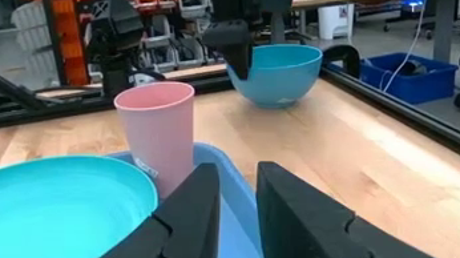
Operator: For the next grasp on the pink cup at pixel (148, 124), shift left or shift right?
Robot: left
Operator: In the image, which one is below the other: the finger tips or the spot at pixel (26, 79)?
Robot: the finger tips
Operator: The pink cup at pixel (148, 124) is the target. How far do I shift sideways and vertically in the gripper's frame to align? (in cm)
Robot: left: 5.6 cm, then down: 11.2 cm
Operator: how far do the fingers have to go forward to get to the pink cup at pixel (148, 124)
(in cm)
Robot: 29.4 cm
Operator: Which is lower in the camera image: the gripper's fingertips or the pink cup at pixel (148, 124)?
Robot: the gripper's fingertips
